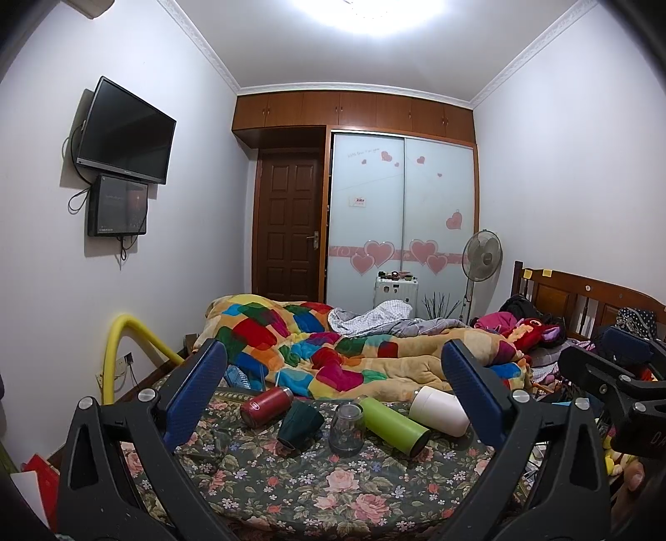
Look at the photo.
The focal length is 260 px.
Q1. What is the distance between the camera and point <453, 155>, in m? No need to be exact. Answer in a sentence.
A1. In this image, the depth of point <453, 155> is roughly 2.20 m.

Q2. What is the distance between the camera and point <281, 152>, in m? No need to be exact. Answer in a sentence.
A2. In this image, the depth of point <281, 152> is roughly 2.86 m.

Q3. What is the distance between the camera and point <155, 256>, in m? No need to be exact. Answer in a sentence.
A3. In this image, the depth of point <155, 256> is roughly 1.34 m.

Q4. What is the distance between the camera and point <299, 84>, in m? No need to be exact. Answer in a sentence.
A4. In this image, the depth of point <299, 84> is roughly 2.11 m.

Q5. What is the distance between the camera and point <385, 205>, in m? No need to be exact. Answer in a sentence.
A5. In this image, the depth of point <385, 205> is roughly 2.31 m.

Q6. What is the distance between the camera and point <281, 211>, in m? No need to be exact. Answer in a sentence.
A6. In this image, the depth of point <281, 211> is roughly 2.94 m.

